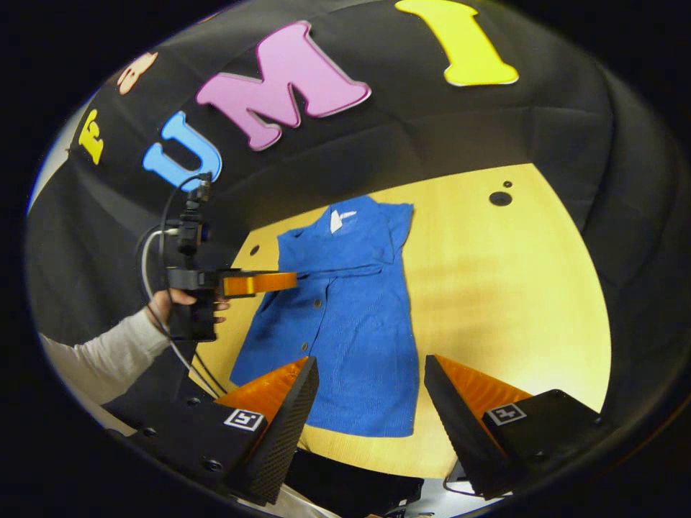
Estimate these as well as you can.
Question: Along the viewing direction, how far away is the spot at (540, 178)? Say it as you would aloud.
Answer: sixteen inches

Question: Between the spot at (231, 302) and the spot at (376, 135), what's closest to the camera?
Answer: the spot at (376, 135)

Question: Give the 3D distance separating the spot at (540, 340) and the spot at (231, 302). Say it as you would aloud.
Answer: thirty-four inches

Question: How far off is the spot at (370, 355) from the spot at (376, 135)? Say it as you would aloud.
Answer: twenty-two inches

